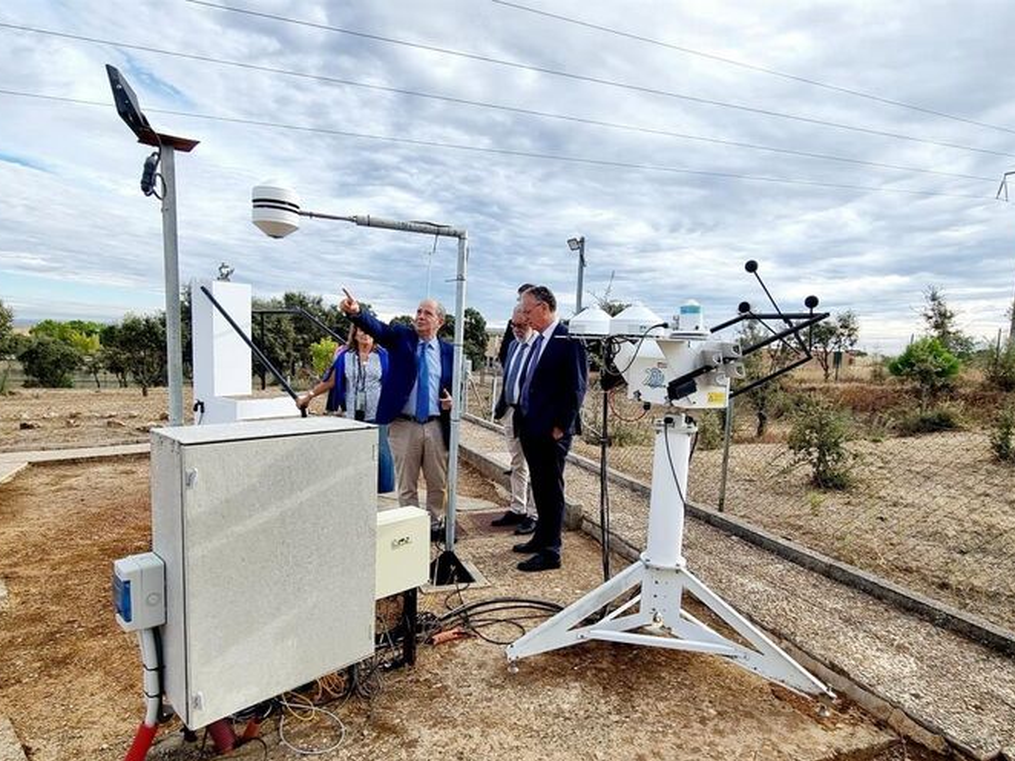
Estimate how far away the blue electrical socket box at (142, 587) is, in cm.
180.0
